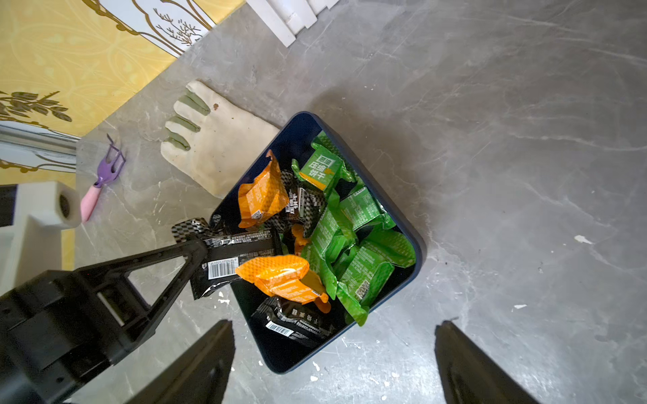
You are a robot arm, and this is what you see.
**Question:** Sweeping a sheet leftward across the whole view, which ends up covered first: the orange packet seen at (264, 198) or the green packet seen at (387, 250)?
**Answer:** the green packet

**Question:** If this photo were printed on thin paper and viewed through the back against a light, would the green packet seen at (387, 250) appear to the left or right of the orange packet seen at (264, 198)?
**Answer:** left

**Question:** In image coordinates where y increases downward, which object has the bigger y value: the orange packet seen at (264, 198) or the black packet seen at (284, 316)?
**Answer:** the black packet

